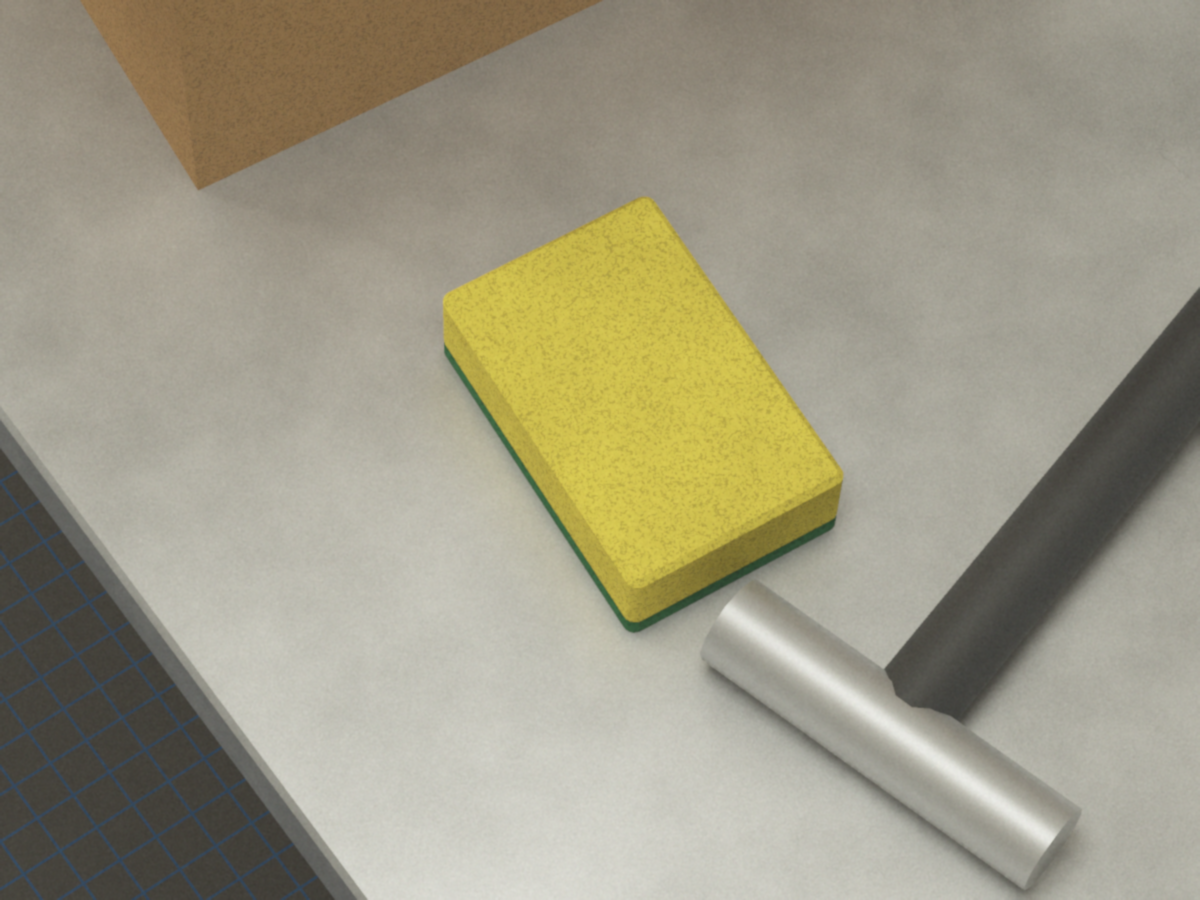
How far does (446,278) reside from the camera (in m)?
1.144

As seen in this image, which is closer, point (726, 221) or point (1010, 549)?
point (1010, 549)

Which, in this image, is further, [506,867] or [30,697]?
[30,697]

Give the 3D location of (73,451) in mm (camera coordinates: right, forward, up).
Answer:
(-151, 1114, 0)

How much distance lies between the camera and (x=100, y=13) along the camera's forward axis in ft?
3.830

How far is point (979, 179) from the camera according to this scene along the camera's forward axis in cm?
116.5

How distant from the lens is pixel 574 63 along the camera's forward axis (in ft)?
3.873

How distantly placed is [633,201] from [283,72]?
0.356 ft

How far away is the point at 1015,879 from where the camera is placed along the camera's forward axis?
1.046m

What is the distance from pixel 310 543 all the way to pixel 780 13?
229 millimetres

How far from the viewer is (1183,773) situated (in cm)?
107.6

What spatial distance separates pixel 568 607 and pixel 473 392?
7.2 cm

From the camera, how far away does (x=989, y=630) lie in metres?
1.069

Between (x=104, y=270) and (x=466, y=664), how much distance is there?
0.166 meters

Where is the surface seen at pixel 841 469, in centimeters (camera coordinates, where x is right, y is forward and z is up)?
(6.7, 108.4, -0.5)

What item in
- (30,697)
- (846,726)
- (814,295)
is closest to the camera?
(846,726)

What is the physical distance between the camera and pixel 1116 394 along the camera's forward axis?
1108mm
